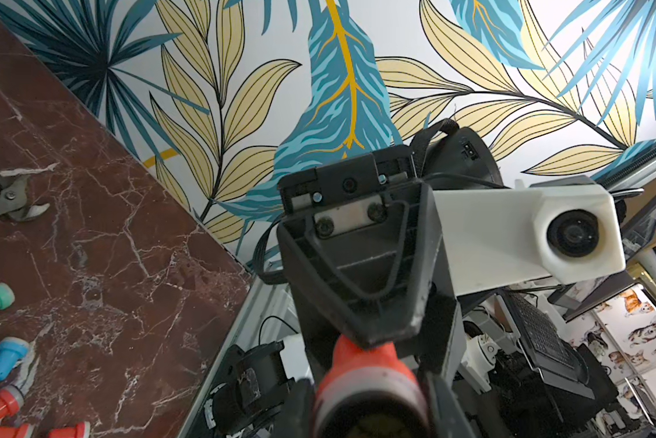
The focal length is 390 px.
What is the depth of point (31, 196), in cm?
53.2
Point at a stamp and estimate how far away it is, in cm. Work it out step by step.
Location: (371, 403)
Endpoints: (314, 413), (429, 432)
Apparent size = sqrt((429 - 314)**2 + (432 - 413)**2) = 117 px
True size ~ 2.3 cm
Distance = focal length * true size / apparent size = 390 * 2.3 / 117 = 7.7 cm
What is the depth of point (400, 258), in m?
0.117
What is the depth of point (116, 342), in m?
0.517
